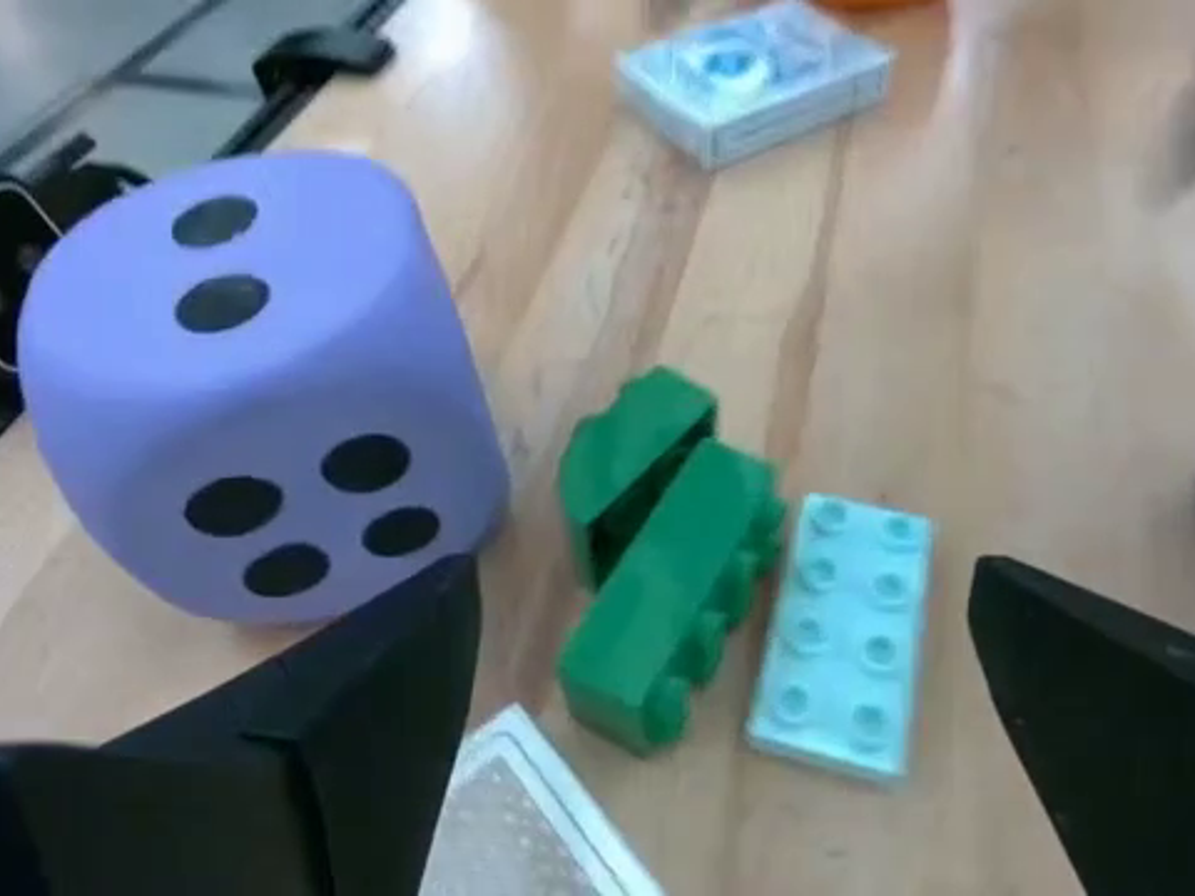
To fit around the pale teal block, the fingers should spread 0.03 m.
The image puts the pale teal block at a depth of 0.18 m.
The camera sees the purple die at a depth of 0.14 m.
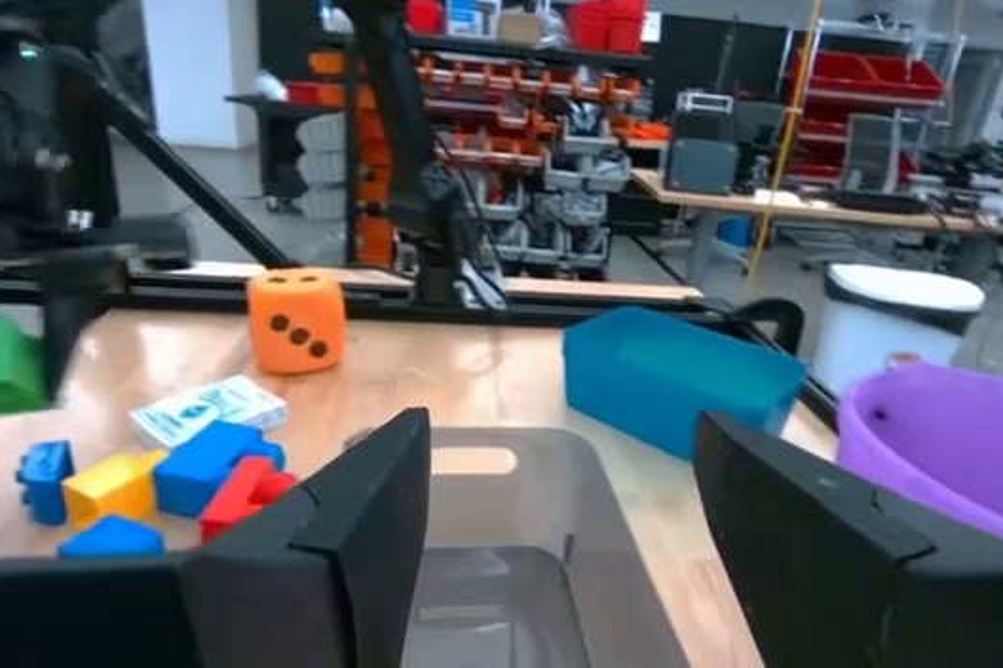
To fit around the orange die, the fingers should spread 0.08 m.
The image puts the orange die at a depth of 0.54 m.
The camera sees the purple bucket at a depth of 0.35 m.
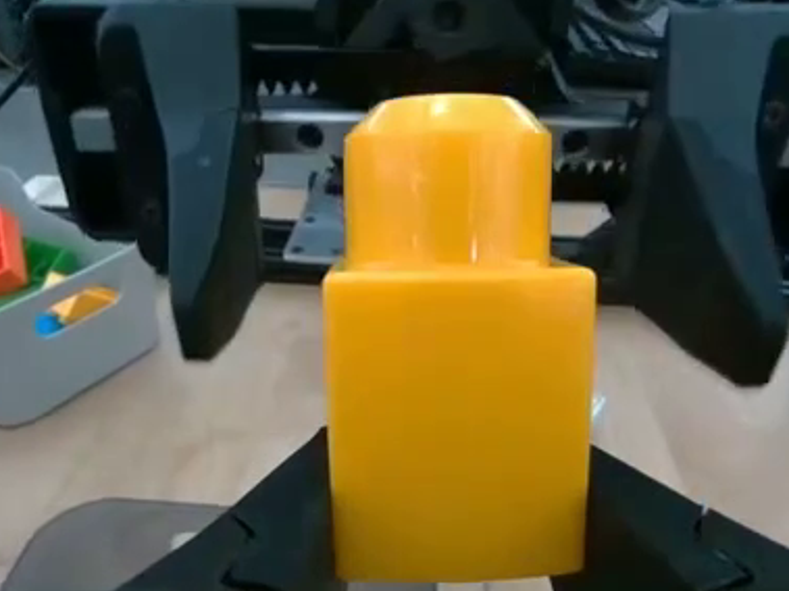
To fit around the yellow block, the fingers should spread 0.03 m.
The image puts the yellow block at a depth of 0.08 m.
